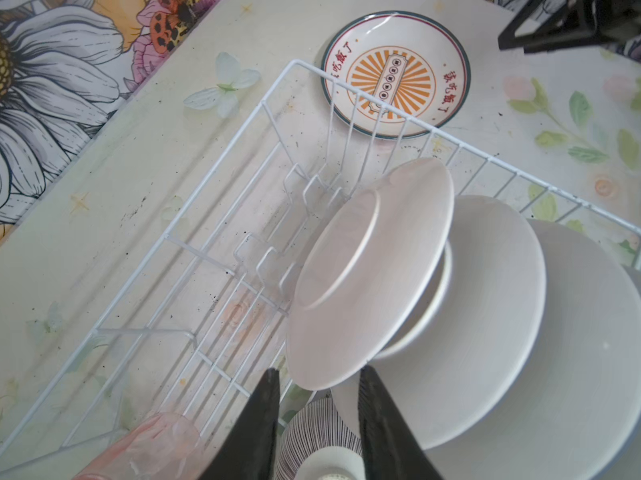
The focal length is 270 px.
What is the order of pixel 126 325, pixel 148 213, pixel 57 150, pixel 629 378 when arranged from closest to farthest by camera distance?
pixel 629 378 < pixel 126 325 < pixel 148 213 < pixel 57 150

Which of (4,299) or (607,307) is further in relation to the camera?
(4,299)

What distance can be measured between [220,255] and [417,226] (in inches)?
10.21

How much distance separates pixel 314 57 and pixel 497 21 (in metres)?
0.28

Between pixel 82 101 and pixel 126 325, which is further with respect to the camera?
pixel 82 101

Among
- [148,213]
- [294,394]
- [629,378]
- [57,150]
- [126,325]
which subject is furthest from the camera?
[57,150]

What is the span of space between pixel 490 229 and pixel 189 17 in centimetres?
54.6

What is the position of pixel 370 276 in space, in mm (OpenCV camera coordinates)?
(30, 20, 162)

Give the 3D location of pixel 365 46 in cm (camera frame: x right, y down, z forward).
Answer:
(6.7, -26.7, 38.8)

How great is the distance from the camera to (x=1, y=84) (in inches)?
11.83

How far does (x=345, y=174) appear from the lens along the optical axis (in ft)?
1.16

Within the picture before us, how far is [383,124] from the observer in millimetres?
358

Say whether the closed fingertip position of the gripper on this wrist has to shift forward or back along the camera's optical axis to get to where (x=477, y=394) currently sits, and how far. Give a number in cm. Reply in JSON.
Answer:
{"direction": "forward", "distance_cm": 4.1}

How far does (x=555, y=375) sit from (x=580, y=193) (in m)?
0.30

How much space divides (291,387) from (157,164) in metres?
0.32

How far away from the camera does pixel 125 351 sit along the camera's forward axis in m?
0.32

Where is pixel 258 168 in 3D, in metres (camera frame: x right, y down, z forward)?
(-0.084, -0.091, 0.363)

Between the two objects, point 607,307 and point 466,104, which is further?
point 466,104

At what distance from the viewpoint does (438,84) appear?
367mm

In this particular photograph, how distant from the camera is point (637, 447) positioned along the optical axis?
124 millimetres

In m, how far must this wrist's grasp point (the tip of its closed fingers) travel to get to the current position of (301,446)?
0.16

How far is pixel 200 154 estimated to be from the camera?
0.37 meters

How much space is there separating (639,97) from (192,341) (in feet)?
2.12

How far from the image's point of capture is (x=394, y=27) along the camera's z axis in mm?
385

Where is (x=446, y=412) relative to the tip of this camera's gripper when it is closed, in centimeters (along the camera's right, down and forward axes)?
(6.6, 3.6, 4.7)

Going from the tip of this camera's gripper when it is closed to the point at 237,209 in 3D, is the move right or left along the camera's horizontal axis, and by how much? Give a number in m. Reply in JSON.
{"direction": "left", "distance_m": 0.107}

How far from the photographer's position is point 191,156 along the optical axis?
1.224 feet
